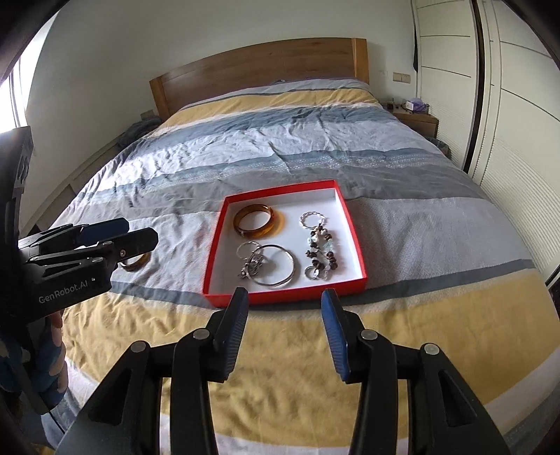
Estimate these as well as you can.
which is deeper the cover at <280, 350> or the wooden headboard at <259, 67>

the wooden headboard

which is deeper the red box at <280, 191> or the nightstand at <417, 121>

the nightstand

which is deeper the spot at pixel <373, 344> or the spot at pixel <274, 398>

the spot at pixel <274, 398>

